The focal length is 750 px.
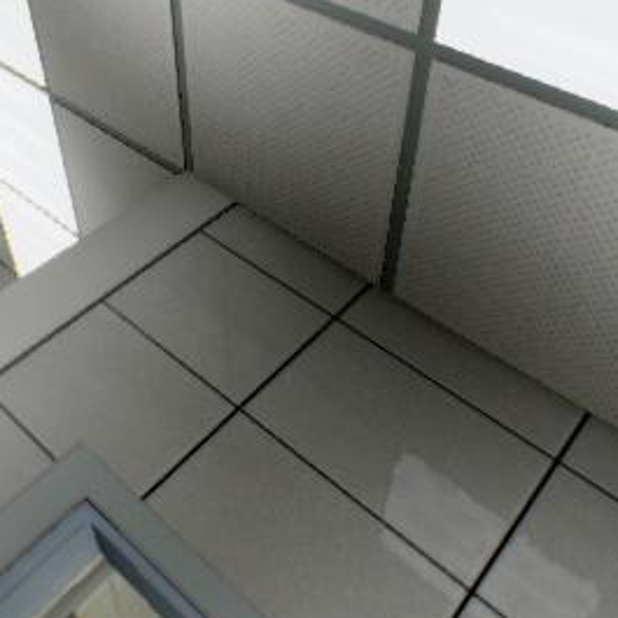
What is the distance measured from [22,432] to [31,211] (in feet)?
8.44

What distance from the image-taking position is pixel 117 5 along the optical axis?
271 cm

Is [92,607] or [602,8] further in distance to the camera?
[92,607]

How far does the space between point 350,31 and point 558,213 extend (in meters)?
0.77

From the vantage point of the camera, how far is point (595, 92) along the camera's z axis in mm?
1748

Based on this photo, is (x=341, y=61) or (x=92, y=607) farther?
(x=92, y=607)

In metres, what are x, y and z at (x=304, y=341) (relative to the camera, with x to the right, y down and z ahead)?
(-0.02, 0.09, 2.56)

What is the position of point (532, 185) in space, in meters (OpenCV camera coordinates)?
(0.59, -0.34, 2.02)

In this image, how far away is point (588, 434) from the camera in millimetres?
2389

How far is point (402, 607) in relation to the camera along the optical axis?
2.03m

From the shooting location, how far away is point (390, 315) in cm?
265

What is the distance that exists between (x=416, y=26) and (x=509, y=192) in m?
0.52

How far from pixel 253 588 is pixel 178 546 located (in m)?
0.22

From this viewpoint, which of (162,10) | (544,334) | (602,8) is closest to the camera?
(602,8)

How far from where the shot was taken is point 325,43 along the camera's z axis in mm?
2173

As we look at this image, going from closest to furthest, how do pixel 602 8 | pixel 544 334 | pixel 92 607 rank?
pixel 602 8 < pixel 544 334 < pixel 92 607

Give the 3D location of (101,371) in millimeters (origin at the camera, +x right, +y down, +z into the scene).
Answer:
(-682, 190, 2437)

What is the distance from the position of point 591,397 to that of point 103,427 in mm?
1475

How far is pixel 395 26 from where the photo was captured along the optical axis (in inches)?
78.6

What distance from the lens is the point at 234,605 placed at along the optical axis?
1.98 m

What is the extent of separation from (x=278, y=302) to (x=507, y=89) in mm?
1128

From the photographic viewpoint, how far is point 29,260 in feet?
16.5

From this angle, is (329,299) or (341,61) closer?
(341,61)
